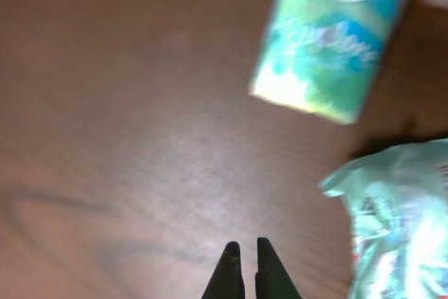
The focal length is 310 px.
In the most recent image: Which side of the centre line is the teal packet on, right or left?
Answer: right
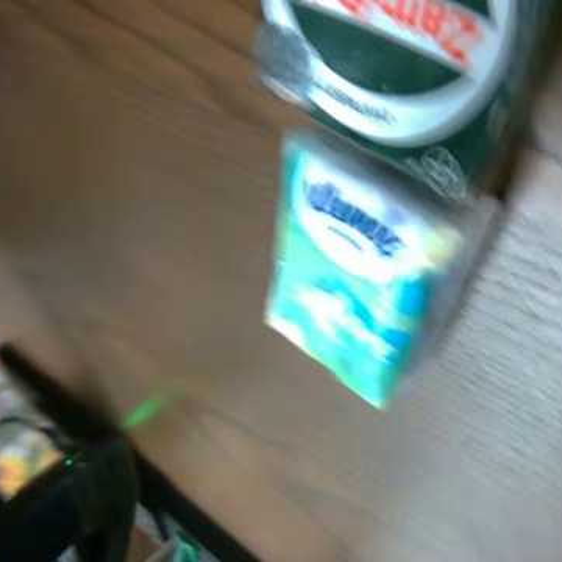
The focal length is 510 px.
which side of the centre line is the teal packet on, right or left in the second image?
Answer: right
